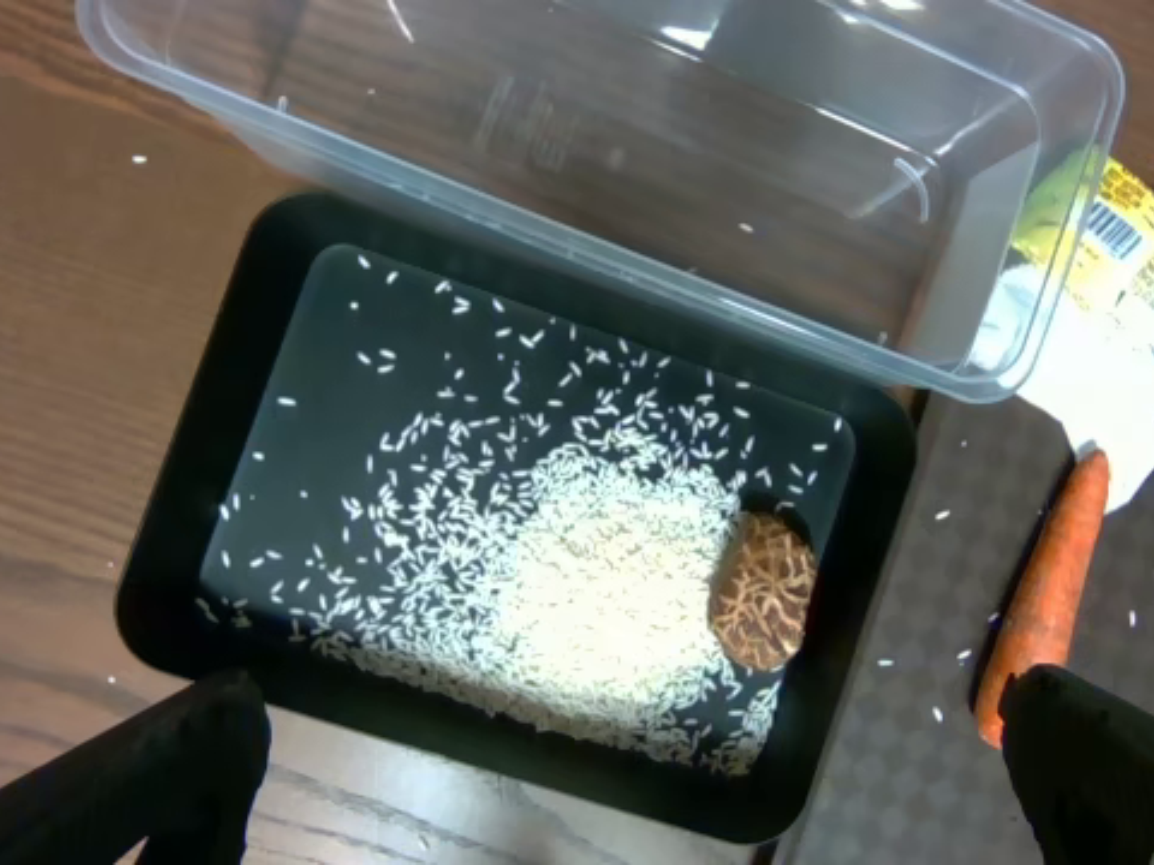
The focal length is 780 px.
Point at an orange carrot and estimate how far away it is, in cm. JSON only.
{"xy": [1042, 613], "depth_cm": 33.2}
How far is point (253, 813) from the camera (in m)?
0.318
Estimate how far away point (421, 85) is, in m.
0.333
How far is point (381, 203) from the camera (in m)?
0.302
